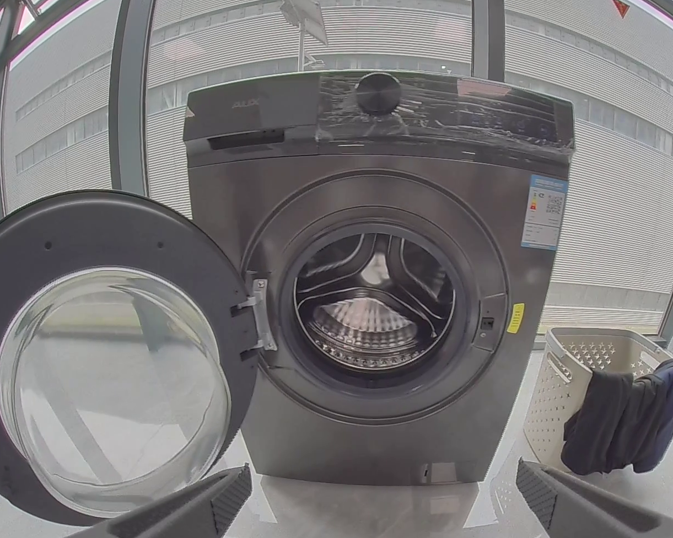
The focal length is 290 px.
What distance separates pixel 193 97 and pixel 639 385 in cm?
103.5

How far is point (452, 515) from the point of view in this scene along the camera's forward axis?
46.5 cm

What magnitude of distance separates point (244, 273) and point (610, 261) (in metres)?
1.636

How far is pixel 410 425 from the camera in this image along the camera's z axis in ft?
1.623

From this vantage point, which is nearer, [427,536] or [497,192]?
[497,192]

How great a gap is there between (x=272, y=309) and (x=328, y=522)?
49.5 cm

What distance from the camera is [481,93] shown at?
0.341m

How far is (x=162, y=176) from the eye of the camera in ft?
4.032

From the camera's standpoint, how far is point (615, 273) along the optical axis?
1.078 meters

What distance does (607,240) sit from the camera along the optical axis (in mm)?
1049

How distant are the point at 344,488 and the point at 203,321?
537 mm

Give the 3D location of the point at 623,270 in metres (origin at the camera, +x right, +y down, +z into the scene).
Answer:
(1.477, -0.070, 1.066)

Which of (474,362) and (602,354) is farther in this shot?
(602,354)

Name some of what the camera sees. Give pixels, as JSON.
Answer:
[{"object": "machine", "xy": [380, 288]}]

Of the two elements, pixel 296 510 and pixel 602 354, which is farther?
pixel 602 354

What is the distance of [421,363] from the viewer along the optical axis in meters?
0.503

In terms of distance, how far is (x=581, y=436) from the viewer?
407 millimetres

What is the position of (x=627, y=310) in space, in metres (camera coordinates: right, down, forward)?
(1.623, 0.154, 1.111)
